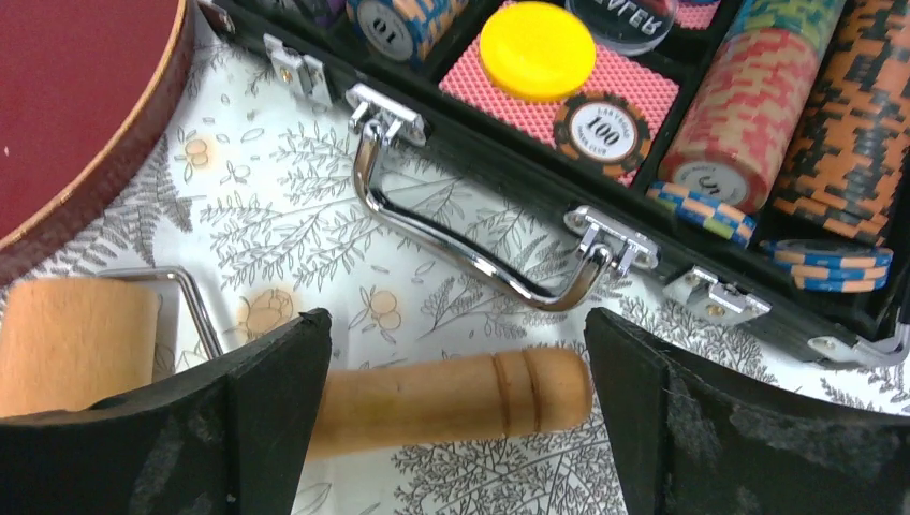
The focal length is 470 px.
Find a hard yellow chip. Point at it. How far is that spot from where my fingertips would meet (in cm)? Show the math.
Where the fingertips would meet: at (456, 320), depth ≈ 14.9 cm
Hard yellow chip: at (539, 53), depth ≈ 19.2 cm
Ahead = object depth − fingertip depth = 19.2 − 14.9 = 4.3 cm
Right of the fingertips ≈ 3.4 cm
Down from the fingertips ≈ -10.6 cm
Straight-line distance = √(ahead² + right² + down²) = √(4.3² + 3.4² + (-10.6)²) = 11.9 cm
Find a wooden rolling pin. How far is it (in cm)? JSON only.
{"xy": [77, 332], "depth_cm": 13.9}
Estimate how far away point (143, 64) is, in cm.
20.7
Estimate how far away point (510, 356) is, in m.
0.157
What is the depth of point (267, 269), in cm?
18.6
